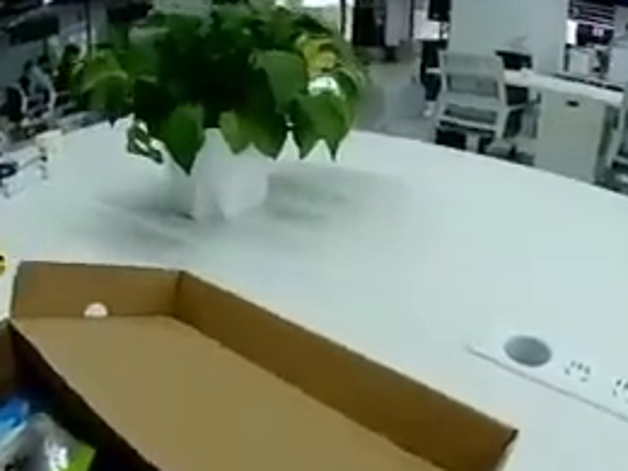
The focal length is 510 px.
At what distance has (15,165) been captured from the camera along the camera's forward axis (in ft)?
3.655

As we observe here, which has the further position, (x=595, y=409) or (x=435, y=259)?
(x=435, y=259)

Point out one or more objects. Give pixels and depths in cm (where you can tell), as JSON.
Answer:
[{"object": "potted green plant", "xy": [225, 83], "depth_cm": 57.3}, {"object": "box", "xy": [237, 409], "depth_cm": 27.1}, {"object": "round cable port", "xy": [527, 349]}]

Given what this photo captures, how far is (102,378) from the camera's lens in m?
0.257

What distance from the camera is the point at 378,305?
0.459 m

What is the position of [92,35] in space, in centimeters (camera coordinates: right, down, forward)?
(-289.7, -276.6, 590.7)

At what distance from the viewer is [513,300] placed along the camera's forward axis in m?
0.460

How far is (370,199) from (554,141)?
2.493 meters

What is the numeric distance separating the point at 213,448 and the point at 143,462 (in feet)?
0.122

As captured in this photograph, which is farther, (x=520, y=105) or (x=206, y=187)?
(x=520, y=105)

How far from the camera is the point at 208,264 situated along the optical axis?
0.559 m

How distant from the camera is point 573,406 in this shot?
0.319m

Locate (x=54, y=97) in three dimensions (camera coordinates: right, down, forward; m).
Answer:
(-3.276, -1.912, 5.741)

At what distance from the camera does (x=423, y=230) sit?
619mm

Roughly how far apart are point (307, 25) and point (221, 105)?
0.486 feet

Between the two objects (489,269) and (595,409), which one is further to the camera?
(489,269)

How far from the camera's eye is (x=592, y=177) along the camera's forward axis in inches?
104.99

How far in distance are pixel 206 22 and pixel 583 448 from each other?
1.818 ft
